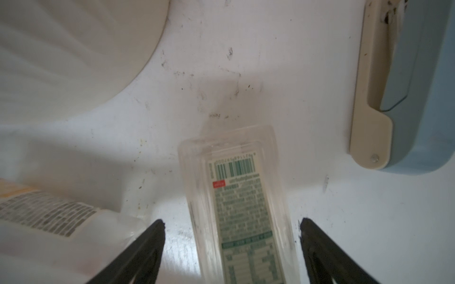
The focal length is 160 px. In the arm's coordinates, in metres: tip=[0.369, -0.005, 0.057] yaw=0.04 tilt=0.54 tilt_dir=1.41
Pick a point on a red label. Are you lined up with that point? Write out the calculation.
Red label: pixel (220, 184)
Where the gripper would land: (231, 228)
Gap right in the image: about -0.008 m
Gap up in the image: about 0.027 m
Image right, in the arm's axes = (cos(yaw), sin(yaw)) = (cos(0.04), sin(0.04)) = (0.999, 0.040)
Image up, in the arm's axes = (-sin(yaw), cos(yaw)) = (-0.040, 0.999)
Move = gap right * image right + gap up * image up = -0.008 * (0.999, 0.040) + 0.027 * (-0.040, 0.999) = (-0.009, 0.027) m
Goal = tip + move = (0.369, -0.005) + (-0.009, 0.027) = (0.360, 0.022) m
Distance to move = sqrt((-0.009)^2 + 0.027^2) = 0.028 m
Lined up (within 0.02 m)? 0.028 >= 0.02, so no
